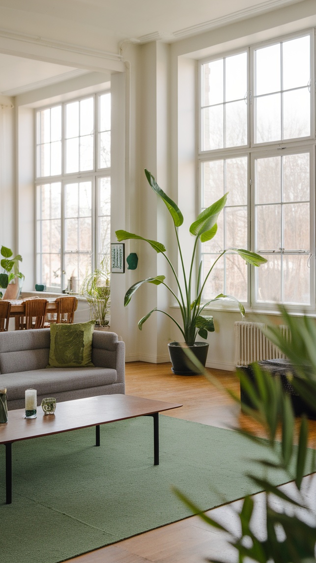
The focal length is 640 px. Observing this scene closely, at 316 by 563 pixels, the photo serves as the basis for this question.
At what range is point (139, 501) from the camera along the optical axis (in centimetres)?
344

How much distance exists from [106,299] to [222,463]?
16.2 ft

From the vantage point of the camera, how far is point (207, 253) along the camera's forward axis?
26.6 ft

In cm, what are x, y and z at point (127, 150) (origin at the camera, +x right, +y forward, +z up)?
(-39, 810, 164)

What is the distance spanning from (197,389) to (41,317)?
2.16 meters

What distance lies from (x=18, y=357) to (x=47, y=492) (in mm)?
2034

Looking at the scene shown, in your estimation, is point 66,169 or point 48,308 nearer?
point 48,308

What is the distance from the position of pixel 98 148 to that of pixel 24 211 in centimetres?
202

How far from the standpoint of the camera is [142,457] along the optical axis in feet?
13.9

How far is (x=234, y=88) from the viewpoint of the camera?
7769mm

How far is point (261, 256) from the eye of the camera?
7.22m

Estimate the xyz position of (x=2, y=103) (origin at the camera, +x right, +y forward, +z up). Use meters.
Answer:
(-2.61, 10.86, 2.98)

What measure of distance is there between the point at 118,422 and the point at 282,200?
129 inches

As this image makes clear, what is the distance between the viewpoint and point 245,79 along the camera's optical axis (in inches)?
300

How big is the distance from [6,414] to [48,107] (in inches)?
311

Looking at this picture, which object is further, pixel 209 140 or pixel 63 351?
pixel 209 140

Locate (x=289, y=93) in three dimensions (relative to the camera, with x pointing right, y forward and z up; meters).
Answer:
(1.46, 7.12, 2.08)

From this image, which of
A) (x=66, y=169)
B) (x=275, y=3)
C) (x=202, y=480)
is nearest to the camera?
(x=202, y=480)

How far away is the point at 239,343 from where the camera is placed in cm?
743

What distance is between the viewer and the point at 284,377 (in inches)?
207

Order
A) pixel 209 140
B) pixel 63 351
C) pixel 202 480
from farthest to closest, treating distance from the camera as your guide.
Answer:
pixel 209 140 > pixel 63 351 > pixel 202 480

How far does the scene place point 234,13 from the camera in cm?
711

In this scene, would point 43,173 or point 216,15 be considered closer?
point 216,15
